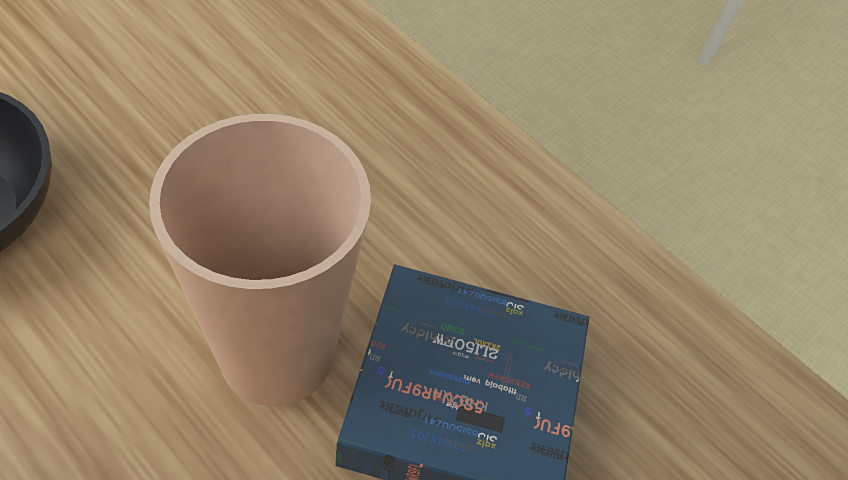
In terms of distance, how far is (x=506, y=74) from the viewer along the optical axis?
1.61 meters

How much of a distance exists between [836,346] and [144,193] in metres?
1.26

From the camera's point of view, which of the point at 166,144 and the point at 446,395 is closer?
the point at 446,395

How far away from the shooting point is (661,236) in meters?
1.43

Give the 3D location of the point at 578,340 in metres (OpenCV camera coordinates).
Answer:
(0.062, 0.040, 0.332)

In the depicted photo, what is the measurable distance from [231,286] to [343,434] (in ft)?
0.30

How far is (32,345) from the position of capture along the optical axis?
0.34m

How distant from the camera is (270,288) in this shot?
0.773ft

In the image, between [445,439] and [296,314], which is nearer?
[296,314]

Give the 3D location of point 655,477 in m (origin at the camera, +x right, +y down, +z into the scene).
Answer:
(0.093, 0.095, 0.332)

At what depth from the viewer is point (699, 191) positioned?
1.49 metres

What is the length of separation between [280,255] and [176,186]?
0.07 metres

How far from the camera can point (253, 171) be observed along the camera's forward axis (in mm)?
287

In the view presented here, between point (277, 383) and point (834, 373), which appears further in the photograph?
point (834, 373)

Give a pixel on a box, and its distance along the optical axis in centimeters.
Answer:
(464,385), 31.6 centimeters

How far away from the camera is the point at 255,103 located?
420mm

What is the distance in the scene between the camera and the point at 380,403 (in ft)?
1.01

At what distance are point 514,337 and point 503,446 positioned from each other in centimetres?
4.6
